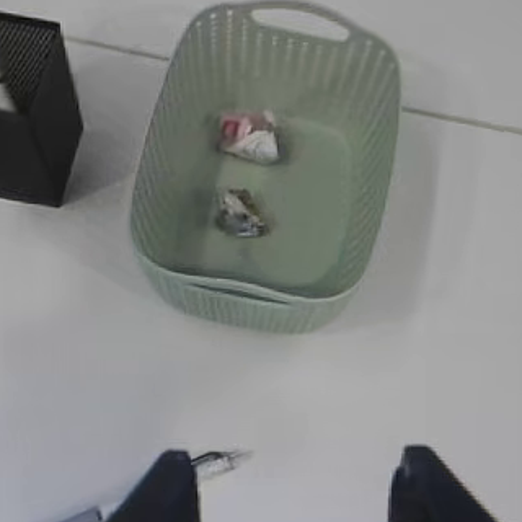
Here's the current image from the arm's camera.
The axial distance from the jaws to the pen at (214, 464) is 32.0 centimeters.
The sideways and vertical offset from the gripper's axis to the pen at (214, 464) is 4.3 centimeters left and 22.8 centimeters down.
